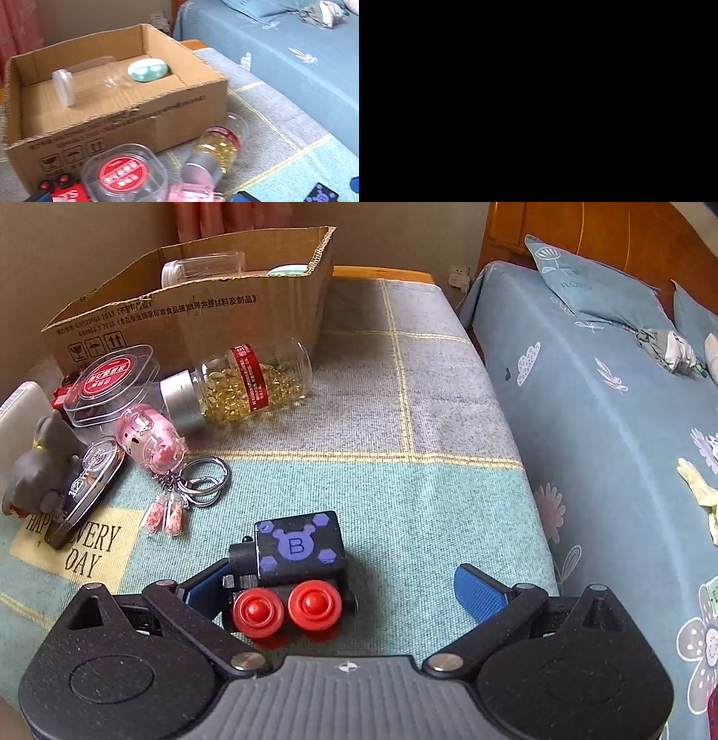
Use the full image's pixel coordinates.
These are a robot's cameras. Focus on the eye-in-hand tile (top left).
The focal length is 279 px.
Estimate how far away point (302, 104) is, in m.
0.717
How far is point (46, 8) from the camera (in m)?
1.229
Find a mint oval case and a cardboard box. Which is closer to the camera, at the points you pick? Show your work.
Mint oval case: pixel (148, 70), depth ≈ 41.7 cm
Cardboard box: pixel (116, 127), depth ≈ 27.3 cm
Depths: 27.3 < 41.7
Answer: cardboard box
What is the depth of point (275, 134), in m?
0.338
